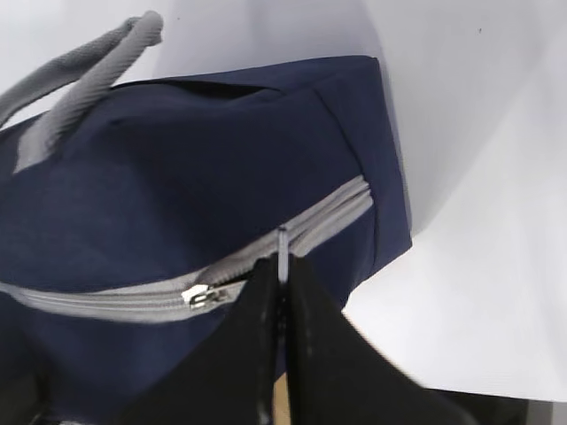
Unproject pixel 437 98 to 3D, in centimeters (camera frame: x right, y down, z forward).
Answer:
(9.8, -6.3, 28.2)

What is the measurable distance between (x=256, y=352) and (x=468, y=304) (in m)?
0.275

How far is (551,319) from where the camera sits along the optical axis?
0.936ft

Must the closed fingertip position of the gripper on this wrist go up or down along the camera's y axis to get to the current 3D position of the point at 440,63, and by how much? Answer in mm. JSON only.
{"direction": "up", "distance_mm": 109}

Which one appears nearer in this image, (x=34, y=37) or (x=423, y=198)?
(x=423, y=198)

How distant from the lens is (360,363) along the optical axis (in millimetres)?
71

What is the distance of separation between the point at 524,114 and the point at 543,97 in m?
0.013

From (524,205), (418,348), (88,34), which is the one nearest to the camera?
(524,205)

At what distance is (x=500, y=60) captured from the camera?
26.0 centimetres

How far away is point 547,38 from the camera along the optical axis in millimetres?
245

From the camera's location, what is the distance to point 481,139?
27.6 cm

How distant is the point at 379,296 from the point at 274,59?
0.200 metres

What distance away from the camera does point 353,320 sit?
14.17 inches

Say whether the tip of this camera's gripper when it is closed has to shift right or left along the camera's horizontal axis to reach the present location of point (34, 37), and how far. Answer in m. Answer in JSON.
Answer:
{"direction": "left", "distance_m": 0.261}

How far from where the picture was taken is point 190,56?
1.200ft

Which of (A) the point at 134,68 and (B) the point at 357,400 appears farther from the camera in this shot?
(A) the point at 134,68

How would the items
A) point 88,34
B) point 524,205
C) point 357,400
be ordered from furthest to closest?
point 88,34
point 524,205
point 357,400

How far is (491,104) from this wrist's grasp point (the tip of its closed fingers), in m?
0.211

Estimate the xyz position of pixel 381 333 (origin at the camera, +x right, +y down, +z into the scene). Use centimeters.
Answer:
(7.7, 11.0, 35.0)

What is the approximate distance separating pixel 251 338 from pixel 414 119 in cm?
24.6

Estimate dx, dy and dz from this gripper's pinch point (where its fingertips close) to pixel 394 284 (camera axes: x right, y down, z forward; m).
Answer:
(0.085, 0.042, 0.212)

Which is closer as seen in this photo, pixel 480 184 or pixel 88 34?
pixel 480 184

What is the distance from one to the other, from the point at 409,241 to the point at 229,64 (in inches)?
7.68

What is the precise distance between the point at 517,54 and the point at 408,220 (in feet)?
0.407

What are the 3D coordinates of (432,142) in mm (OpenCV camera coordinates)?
(98, -36, 291)

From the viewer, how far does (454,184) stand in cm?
29.2

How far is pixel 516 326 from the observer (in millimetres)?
297
